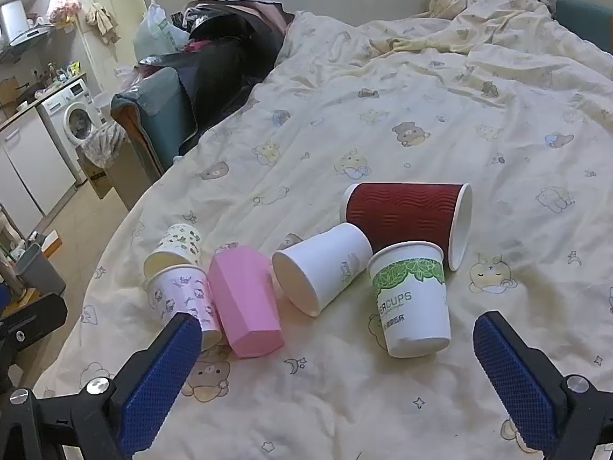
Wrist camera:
### If a visual-servo error is the pink block seen at (241,281)'s pixel position minus the dark red ribbed paper cup seen at (393,214)'s, does the x part of that error point left or right? Answer in JSON.
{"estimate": "left"}

### In a copy of this image mirrored top-to-bottom, is the pink block seen at (241,281) to the right or left of the patterned cup seen at (405,272)? Answer in JSON.
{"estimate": "left"}

